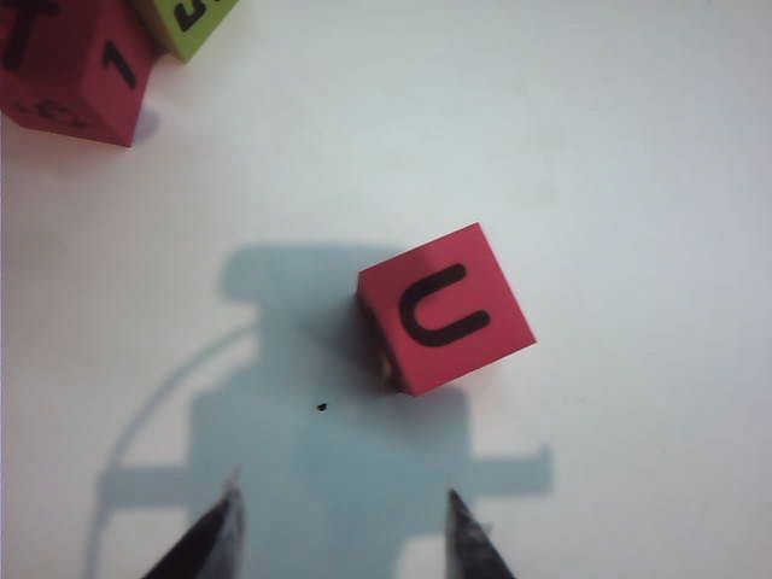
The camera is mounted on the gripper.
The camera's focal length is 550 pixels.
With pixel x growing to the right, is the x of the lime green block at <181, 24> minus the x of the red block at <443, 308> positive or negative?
negative

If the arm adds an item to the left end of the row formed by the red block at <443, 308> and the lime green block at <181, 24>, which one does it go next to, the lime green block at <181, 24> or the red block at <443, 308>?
the lime green block

